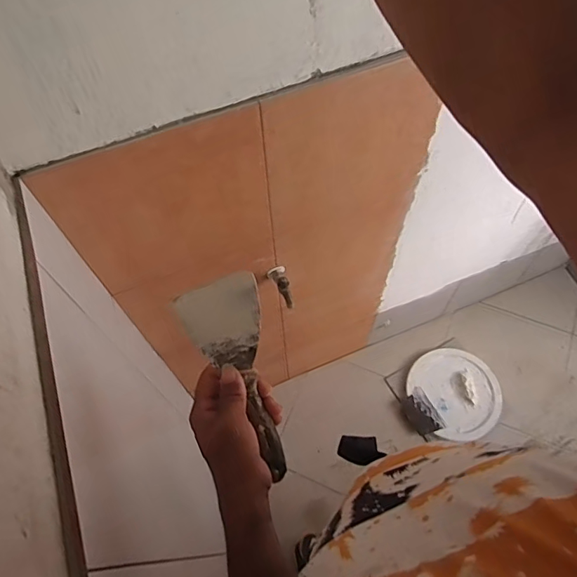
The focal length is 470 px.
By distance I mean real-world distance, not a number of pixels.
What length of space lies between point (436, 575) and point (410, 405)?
4.902ft

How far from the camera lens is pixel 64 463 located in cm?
39.7

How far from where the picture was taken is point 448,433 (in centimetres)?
168.3

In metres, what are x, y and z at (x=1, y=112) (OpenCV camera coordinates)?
(-0.298, -0.183, 0.492)

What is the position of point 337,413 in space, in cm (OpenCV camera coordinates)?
(17.2, 44.1, 167.5)

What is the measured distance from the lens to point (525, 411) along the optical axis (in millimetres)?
1741

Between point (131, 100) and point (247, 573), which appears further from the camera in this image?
point (131, 100)

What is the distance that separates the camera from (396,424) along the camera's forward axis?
166.8cm

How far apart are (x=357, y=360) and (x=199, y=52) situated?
4.514 ft

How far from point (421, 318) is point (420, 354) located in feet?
0.474

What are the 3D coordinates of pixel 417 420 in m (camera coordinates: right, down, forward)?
(0.455, 0.465, 1.674)

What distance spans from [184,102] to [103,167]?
134 mm

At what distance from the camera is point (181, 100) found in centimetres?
57.0

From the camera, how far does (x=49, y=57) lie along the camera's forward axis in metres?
0.470

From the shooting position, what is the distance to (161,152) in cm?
60.8

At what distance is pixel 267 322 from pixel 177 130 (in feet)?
3.344

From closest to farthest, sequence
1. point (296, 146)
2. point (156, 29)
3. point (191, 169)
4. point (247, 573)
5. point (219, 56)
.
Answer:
point (247, 573), point (156, 29), point (219, 56), point (191, 169), point (296, 146)

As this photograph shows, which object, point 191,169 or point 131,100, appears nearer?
point 131,100

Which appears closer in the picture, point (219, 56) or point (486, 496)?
point (486, 496)

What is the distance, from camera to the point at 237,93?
23.43 inches

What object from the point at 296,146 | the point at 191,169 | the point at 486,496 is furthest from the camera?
the point at 296,146

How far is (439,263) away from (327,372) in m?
0.544

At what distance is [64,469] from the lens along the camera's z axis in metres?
0.393
